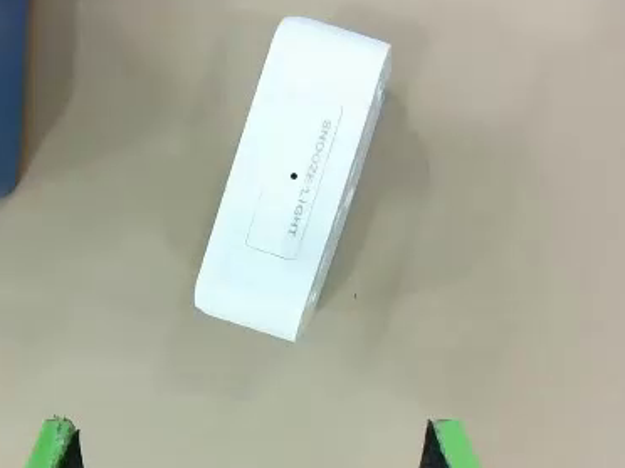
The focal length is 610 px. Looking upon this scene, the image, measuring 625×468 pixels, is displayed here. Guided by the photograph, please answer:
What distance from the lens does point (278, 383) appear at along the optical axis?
32.0 centimetres

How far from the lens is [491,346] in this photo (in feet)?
0.99

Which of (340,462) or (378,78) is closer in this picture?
(378,78)

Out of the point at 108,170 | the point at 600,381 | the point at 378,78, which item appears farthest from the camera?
the point at 108,170

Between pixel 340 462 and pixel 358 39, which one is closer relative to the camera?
pixel 358 39

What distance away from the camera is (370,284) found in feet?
1.03

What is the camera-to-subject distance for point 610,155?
0.29m

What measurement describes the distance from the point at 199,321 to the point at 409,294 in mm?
114

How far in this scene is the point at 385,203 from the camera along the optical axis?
1.023ft

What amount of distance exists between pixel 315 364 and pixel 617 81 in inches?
8.77

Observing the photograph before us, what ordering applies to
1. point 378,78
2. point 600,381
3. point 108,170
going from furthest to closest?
1. point 108,170
2. point 600,381
3. point 378,78

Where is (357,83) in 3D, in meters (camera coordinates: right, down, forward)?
(0.019, -0.061, 0.243)

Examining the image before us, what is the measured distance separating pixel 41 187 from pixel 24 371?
0.384 feet

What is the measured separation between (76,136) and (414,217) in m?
0.20

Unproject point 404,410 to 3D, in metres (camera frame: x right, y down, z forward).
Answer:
(0.050, 0.092, 0.310)

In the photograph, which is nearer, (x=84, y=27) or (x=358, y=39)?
(x=358, y=39)

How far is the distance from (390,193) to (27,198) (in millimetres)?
216

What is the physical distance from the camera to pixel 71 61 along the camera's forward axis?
13.38 inches

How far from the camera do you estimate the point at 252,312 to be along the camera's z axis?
250 millimetres

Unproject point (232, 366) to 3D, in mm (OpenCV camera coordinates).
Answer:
(-43, 72, 324)

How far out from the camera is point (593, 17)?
0.29m

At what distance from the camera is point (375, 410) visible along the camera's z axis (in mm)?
312

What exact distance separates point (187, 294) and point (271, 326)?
9.3 centimetres
